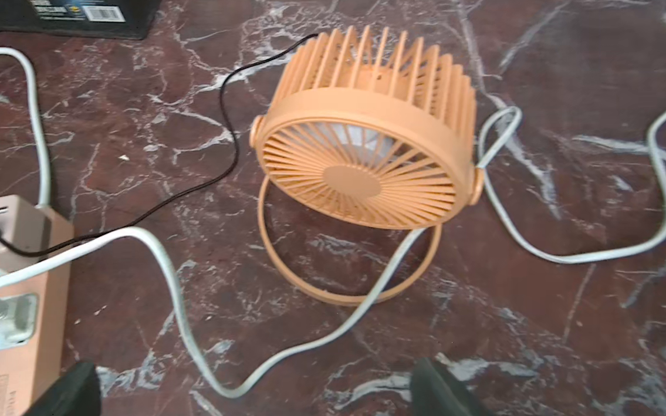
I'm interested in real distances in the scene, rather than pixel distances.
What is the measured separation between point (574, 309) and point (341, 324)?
0.514 feet

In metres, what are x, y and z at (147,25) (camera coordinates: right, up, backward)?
(-0.207, 0.191, -0.394)

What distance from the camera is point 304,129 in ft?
0.727

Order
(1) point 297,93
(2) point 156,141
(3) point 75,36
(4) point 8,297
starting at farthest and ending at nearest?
(3) point 75,36 → (2) point 156,141 → (4) point 8,297 → (1) point 297,93

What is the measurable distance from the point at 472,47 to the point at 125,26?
1.174 feet

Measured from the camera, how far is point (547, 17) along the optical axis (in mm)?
428

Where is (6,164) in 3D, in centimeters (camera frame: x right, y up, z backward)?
(-31.6, 3.7, -32.8)

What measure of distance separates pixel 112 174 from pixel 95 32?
0.174 meters

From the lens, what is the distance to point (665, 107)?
0.388 meters

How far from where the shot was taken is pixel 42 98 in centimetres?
36.0

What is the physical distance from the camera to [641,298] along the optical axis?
0.324 metres

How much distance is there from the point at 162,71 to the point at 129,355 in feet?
0.848

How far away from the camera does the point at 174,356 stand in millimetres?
282

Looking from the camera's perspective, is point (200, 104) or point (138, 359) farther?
point (200, 104)

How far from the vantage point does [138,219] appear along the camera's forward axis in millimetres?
314

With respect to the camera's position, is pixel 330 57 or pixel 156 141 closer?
pixel 330 57

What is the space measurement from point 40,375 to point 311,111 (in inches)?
9.55

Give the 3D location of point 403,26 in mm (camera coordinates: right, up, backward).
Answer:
(71, 178, -418)

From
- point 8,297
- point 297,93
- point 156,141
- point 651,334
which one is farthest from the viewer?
point 156,141

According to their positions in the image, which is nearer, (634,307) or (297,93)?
(297,93)

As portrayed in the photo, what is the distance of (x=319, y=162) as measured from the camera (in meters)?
0.246

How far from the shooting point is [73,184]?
32.5cm

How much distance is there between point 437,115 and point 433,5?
271 mm
